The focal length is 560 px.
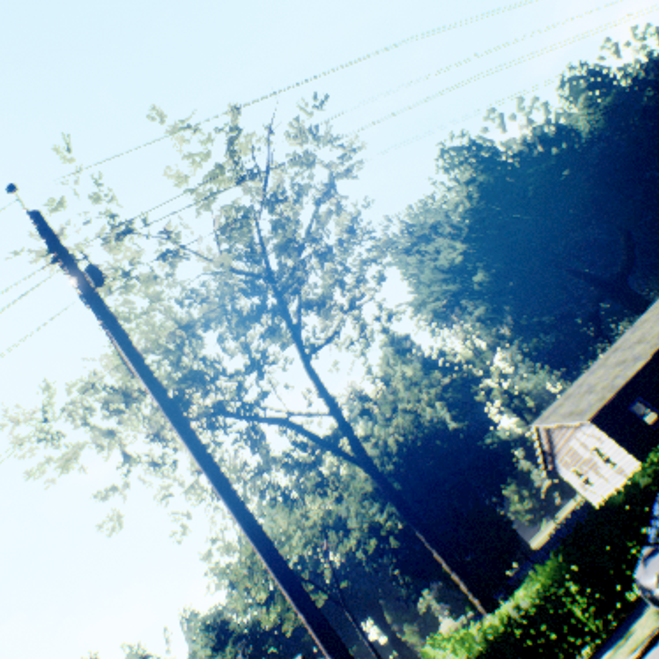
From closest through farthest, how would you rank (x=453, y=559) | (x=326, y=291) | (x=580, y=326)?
(x=453, y=559) < (x=326, y=291) < (x=580, y=326)

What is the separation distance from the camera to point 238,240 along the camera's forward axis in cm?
2161

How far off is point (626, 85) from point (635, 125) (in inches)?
1021

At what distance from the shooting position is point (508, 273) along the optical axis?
58.8 m

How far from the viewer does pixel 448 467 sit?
61.3 m

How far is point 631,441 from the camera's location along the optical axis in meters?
33.6

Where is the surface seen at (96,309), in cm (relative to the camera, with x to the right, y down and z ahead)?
(-366, -33, 848)

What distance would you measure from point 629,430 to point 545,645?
19000 millimetres

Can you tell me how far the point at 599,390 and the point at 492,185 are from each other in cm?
3274

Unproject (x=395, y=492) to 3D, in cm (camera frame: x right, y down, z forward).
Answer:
(238, 606, 2323)

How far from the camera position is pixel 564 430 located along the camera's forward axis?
37.5m

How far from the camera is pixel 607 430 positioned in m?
33.9

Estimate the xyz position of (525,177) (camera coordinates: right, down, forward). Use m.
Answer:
(19.91, -15.99, 58.87)

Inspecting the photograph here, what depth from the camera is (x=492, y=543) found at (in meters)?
57.8

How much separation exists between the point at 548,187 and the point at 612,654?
51.4m

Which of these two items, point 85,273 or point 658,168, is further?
point 658,168

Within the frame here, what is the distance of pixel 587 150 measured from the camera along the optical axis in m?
60.1

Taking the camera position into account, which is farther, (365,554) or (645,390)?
(365,554)

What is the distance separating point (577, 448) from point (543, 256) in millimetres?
31059

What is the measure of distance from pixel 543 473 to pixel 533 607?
26.9 m

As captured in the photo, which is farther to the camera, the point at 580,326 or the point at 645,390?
the point at 580,326

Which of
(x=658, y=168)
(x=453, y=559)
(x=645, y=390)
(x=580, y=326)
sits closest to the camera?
(x=453, y=559)

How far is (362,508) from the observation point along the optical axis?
205 feet
